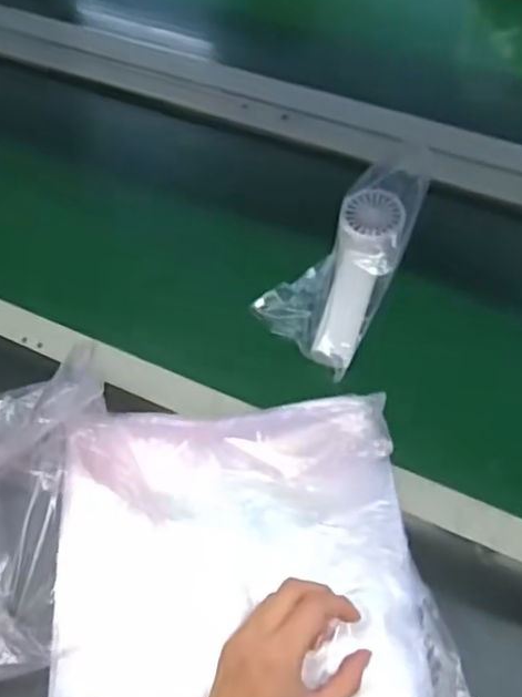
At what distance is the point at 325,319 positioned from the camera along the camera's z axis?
59.8 cm

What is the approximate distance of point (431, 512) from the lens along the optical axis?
52.1cm

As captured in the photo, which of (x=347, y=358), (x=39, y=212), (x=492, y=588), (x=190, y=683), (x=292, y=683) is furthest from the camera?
(x=39, y=212)

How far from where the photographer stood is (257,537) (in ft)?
1.554

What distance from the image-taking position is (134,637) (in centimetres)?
45.4

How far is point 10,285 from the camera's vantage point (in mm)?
930

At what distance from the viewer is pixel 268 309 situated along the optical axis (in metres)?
0.628

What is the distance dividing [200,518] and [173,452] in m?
0.054

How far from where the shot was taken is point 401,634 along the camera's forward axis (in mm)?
440

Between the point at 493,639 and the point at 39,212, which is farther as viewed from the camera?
the point at 39,212

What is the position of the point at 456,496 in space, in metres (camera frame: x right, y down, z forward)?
(0.148, 0.114, 0.528)

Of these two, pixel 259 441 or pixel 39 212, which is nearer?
pixel 259 441

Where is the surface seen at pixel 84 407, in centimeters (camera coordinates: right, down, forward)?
(-12.9, 4.4, 49.8)

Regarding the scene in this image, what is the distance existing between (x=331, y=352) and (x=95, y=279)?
20.84 inches

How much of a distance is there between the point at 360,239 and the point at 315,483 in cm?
22.1

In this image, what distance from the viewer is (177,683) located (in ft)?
1.437

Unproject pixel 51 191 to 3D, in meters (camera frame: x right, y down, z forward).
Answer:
(-0.277, -0.204, 0.924)

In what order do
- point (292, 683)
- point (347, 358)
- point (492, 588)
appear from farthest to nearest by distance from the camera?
point (347, 358) > point (492, 588) > point (292, 683)

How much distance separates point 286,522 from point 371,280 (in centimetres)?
23.0

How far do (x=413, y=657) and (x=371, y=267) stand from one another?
1.025 ft

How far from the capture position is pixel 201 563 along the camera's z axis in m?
0.471

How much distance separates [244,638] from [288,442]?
154 millimetres

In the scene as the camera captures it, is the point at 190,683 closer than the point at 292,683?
No
